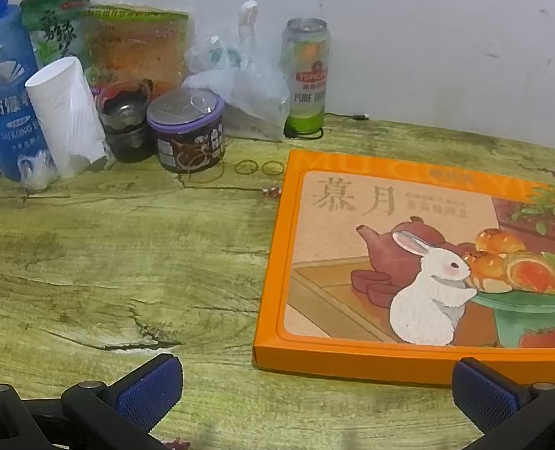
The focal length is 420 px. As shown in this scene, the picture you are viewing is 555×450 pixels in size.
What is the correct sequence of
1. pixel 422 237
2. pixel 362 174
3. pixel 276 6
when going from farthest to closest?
pixel 276 6 → pixel 362 174 → pixel 422 237

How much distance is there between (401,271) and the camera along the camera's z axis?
1.218ft

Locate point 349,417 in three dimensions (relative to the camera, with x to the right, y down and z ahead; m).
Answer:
(0.060, 0.165, 0.333)

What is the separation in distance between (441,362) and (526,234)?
0.642 feet

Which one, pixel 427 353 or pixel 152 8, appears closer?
pixel 427 353

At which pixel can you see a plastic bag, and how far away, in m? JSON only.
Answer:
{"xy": [242, 81], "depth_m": 0.515}

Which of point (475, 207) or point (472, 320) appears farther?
point (475, 207)

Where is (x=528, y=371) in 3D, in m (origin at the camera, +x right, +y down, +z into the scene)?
(0.221, 0.128, 0.312)

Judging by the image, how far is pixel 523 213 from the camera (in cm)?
42.7

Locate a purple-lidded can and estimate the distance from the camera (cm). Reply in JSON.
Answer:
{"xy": [187, 130], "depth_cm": 50.4}

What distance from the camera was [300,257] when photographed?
38.1 cm

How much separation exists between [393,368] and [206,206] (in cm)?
29.5

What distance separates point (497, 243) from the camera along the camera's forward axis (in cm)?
39.6

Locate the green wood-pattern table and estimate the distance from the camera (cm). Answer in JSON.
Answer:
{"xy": [62, 273], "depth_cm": 44.3}

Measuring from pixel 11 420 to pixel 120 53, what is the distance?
2.083 ft

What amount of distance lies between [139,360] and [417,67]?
1.734 ft

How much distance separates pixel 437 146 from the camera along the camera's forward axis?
0.60 metres

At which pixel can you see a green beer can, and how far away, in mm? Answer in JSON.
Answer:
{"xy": [306, 76], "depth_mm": 539}

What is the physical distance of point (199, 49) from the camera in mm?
561

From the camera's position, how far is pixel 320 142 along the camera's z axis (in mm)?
602

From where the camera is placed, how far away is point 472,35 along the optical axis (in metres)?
0.52

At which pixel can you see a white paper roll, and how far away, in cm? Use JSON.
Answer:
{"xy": [65, 115], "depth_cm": 49.7}

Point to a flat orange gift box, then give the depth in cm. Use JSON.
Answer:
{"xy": [445, 261], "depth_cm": 37.9}
